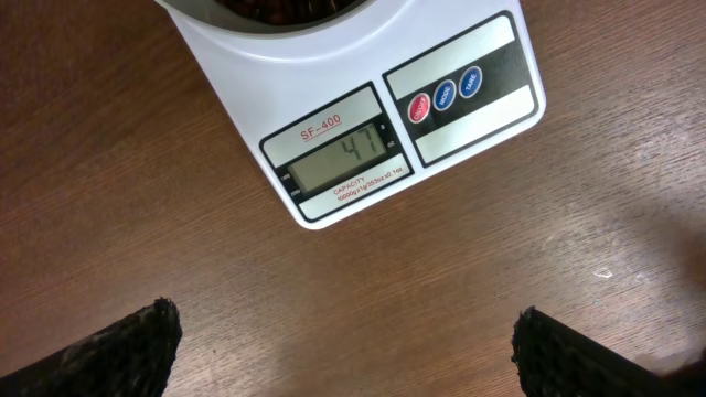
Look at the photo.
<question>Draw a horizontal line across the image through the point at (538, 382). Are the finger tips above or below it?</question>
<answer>The finger tips appear above the point at (538, 382) in the image.</answer>
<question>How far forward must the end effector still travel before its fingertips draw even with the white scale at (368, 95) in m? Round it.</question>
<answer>The along-axis distance from the fingertips to the white scale works out to 0.12 meters.</answer>
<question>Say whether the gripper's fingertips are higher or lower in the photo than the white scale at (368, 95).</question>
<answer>In the photo, the gripper's fingertips appear lower than the white scale at (368, 95).</answer>
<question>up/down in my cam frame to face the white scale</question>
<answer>As shown by the wrist cam, the gripper reaches the white scale in aim by moving up.</answer>
